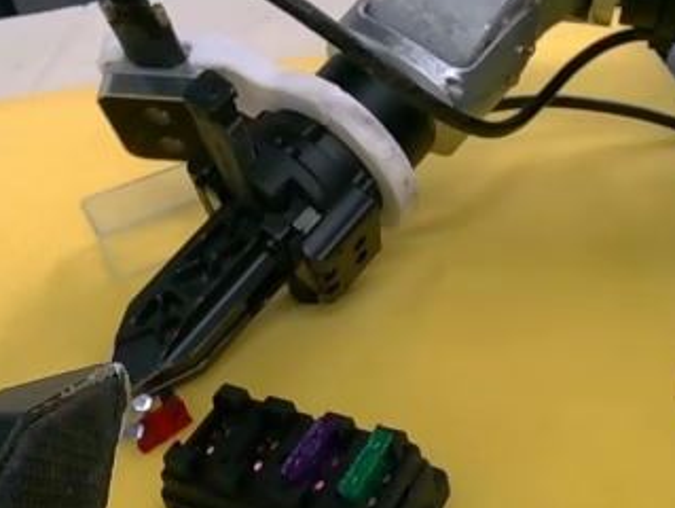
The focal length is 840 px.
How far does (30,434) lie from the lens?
7.4 centimetres

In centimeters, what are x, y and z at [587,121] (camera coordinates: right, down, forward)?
(11.2, -5.9, 37.8)

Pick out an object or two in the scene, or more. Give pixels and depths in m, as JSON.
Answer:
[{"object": "tiny red blade fuse", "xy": [159, 422], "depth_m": 0.256}]

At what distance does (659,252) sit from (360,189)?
10.8 centimetres

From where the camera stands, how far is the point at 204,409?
265 millimetres

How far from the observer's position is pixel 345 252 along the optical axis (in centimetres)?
27.5

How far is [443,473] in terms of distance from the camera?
21.9 cm

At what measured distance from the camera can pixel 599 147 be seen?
359 mm

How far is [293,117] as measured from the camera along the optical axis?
10.91 inches

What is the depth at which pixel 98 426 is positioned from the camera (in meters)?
0.094

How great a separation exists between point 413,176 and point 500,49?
49mm

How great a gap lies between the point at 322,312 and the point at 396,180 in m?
0.055

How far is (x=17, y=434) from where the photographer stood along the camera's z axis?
0.239 ft

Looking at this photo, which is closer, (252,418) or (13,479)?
(13,479)

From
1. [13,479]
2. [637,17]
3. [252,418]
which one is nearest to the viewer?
[13,479]

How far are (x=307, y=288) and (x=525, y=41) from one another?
4.37 inches

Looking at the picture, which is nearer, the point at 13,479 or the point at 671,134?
the point at 13,479

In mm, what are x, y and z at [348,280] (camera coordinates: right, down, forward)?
(4, 9, 286)
